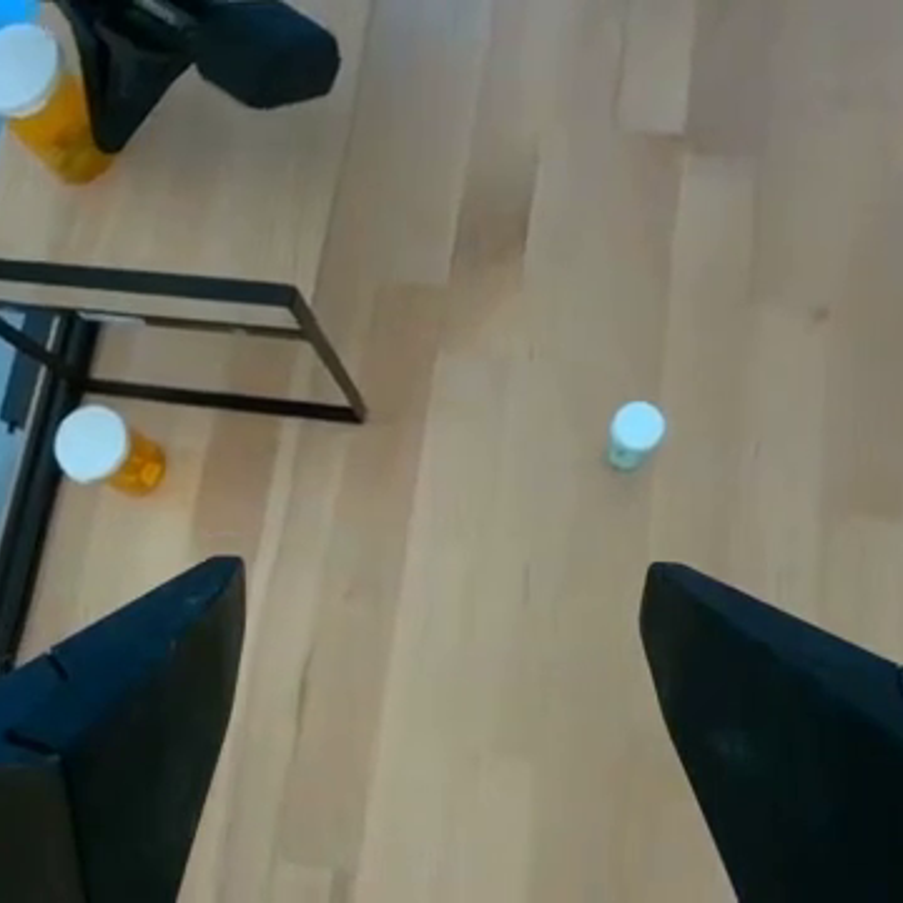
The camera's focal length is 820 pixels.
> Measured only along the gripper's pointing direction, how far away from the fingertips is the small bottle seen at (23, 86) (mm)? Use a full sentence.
Along where the gripper points, the separation between its tips and the small bottle seen at (23, 86) is 317 mm.
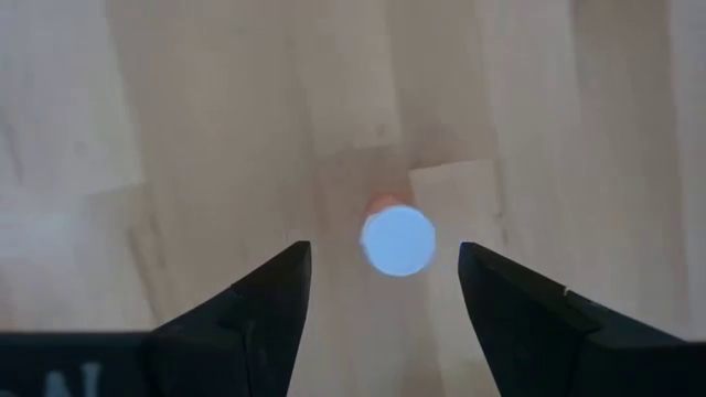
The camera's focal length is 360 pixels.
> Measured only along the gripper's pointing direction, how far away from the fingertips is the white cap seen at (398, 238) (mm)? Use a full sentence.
Along where the gripper points, the separation between its tips and the white cap seen at (398, 238) is 24 mm.
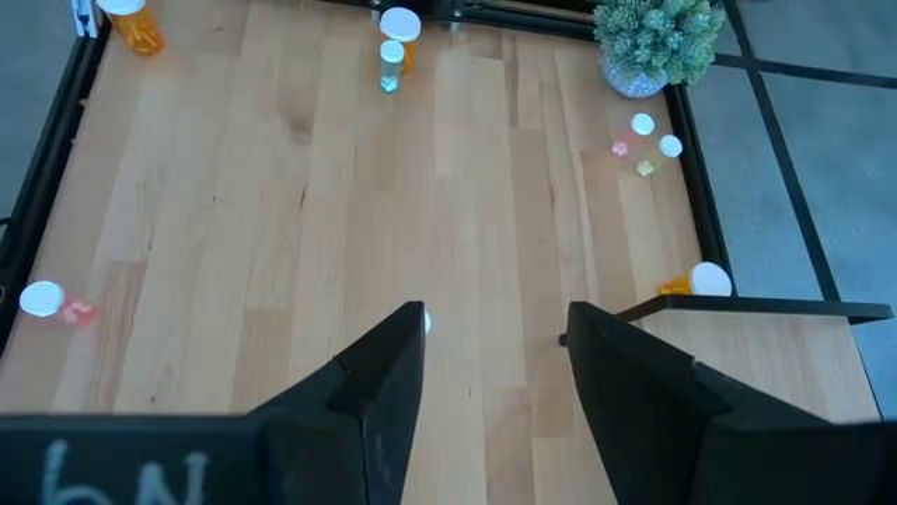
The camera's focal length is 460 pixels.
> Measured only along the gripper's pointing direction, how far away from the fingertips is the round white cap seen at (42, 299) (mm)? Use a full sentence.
Along where the gripper points, the separation between its tips and the round white cap seen at (42, 299) is 221 mm.
